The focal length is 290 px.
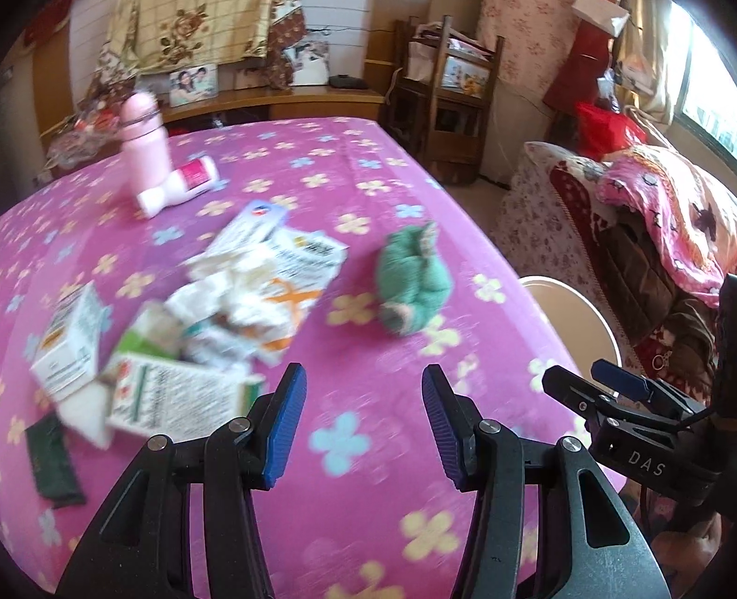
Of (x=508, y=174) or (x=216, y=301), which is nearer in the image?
(x=216, y=301)

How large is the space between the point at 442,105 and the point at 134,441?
5.160 ft

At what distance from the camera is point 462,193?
1.396 m

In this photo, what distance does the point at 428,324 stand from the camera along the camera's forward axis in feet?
0.804

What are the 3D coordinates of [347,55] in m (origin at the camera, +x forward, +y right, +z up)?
(1.193, -0.108, 1.376)

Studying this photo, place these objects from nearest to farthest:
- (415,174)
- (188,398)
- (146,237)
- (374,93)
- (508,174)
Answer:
(188,398) → (146,237) → (415,174) → (374,93) → (508,174)

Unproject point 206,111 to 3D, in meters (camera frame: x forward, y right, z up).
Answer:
(0.960, -0.734, 0.863)

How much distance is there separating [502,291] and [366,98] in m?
1.324

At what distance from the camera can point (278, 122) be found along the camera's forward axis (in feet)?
1.926

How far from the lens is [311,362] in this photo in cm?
20.7

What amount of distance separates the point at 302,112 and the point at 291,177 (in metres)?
1.049

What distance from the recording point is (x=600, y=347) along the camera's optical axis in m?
0.403

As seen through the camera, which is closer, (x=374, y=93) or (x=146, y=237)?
(x=146, y=237)

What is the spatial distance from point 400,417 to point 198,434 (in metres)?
0.132

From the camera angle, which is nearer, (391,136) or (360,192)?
(360,192)

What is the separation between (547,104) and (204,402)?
1825 millimetres

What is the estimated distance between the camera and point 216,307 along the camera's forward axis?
0.159 m

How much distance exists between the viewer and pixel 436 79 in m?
1.032

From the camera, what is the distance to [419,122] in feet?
3.979

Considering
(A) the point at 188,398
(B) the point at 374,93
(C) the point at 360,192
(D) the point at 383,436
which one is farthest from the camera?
(B) the point at 374,93

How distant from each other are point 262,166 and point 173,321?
32.6 cm

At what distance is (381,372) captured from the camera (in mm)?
209

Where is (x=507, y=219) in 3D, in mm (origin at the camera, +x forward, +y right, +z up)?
(951, 514, 295)
